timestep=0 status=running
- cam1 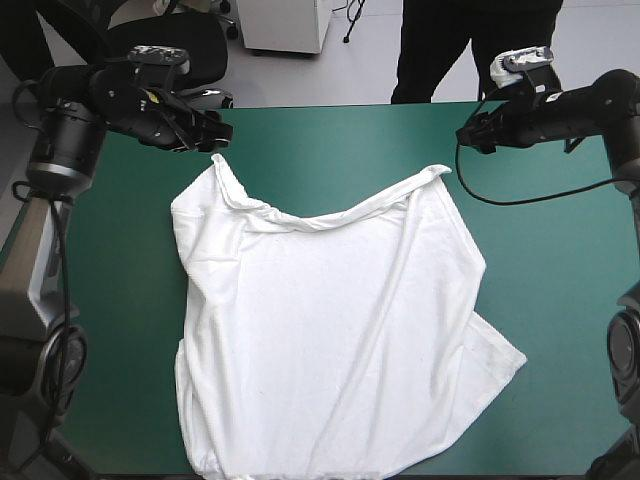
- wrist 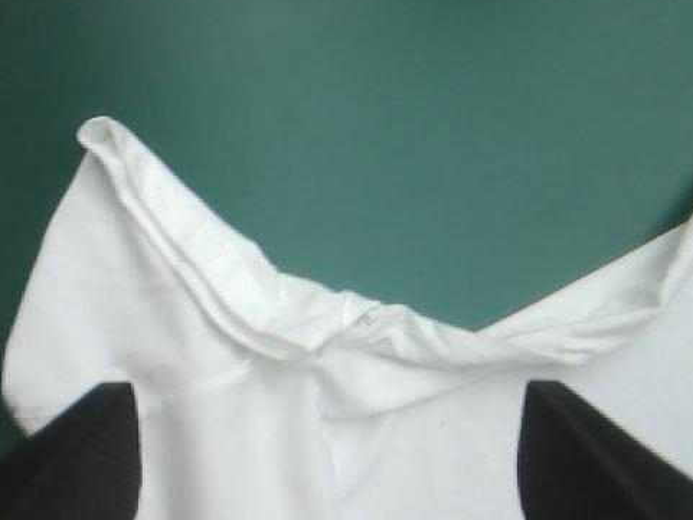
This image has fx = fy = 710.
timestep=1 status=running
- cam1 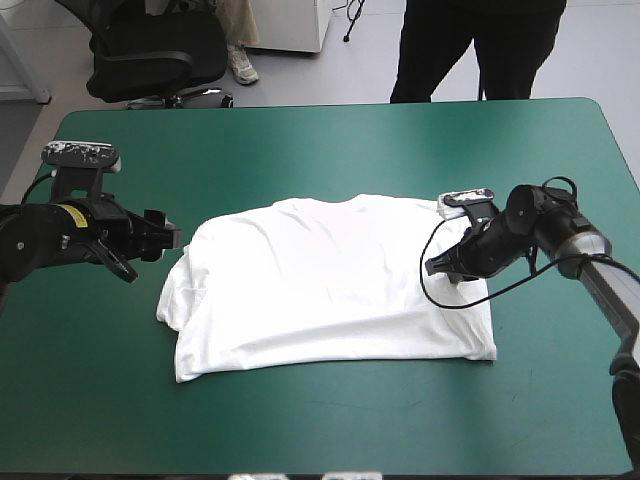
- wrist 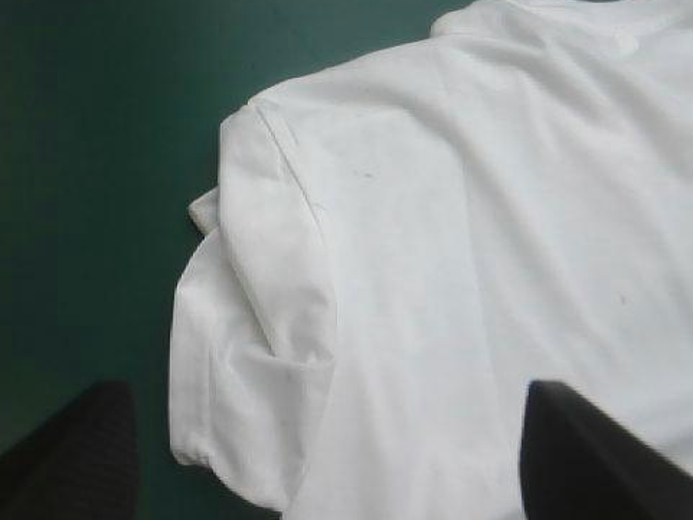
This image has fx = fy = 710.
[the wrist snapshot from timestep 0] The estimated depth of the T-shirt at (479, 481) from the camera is 35.8 centimeters.
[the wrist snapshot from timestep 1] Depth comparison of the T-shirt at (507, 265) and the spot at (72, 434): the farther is the T-shirt at (507, 265).
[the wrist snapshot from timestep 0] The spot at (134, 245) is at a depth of 36.0 centimeters.
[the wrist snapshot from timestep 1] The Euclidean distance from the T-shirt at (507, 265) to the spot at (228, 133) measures 17.1 centimeters.
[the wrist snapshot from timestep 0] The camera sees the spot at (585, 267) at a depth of 40.0 centimeters.
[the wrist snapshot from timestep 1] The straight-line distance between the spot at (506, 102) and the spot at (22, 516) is 37.9 centimeters.
